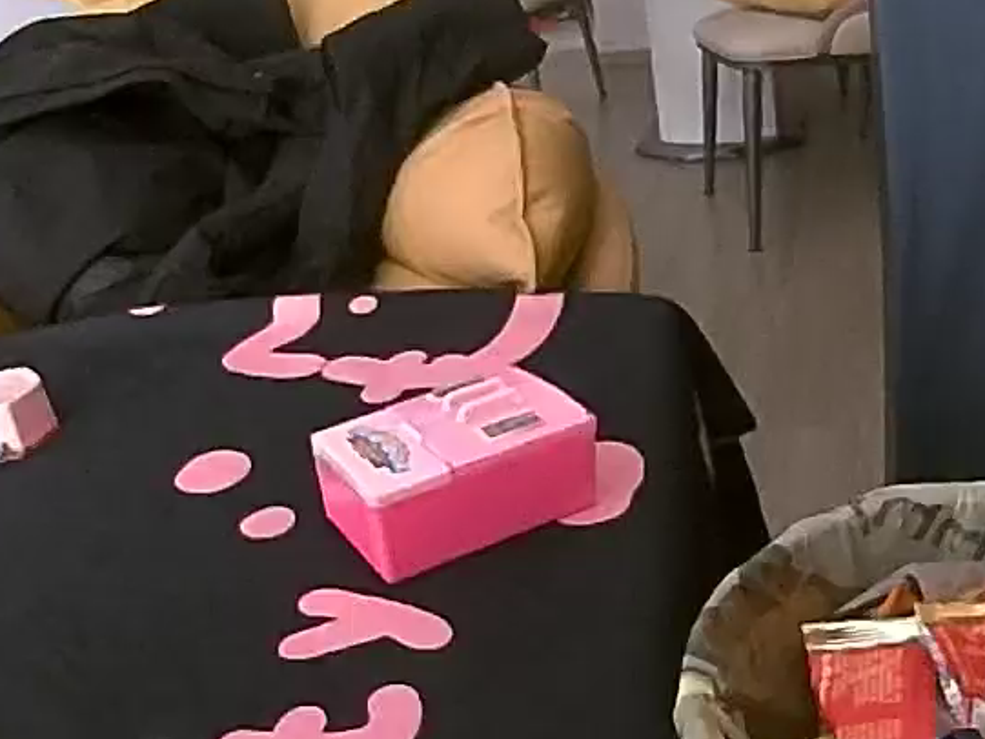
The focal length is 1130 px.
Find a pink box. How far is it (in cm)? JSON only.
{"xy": [430, 481], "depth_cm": 46.0}
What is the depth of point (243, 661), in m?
0.433
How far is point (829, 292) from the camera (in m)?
2.130
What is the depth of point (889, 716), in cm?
35.9
